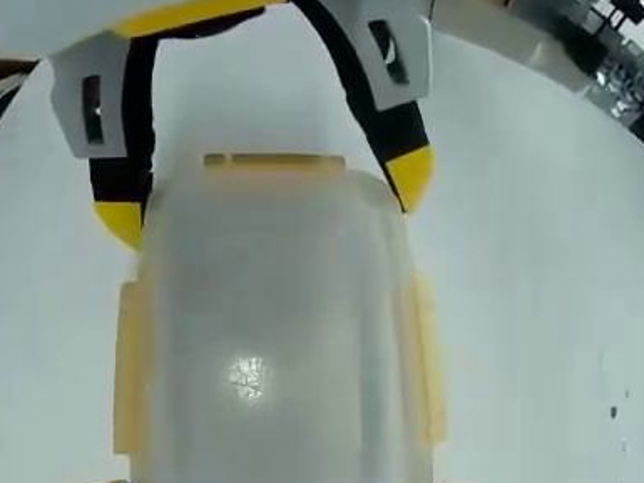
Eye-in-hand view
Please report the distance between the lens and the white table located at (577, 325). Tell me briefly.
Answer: I'd say 235 mm.
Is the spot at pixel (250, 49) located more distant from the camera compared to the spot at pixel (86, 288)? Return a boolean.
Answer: True
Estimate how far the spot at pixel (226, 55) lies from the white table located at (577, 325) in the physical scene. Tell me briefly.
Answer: Around 399 mm, point to point.
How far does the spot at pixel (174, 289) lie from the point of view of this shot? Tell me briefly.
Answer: 142 mm from the camera.
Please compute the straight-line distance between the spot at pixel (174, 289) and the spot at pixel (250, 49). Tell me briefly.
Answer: They're about 286 mm apart.
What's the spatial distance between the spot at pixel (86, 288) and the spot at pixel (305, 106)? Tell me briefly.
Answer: ~217 mm
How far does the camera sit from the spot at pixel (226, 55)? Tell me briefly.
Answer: The spot at pixel (226, 55) sits about 311 mm away.
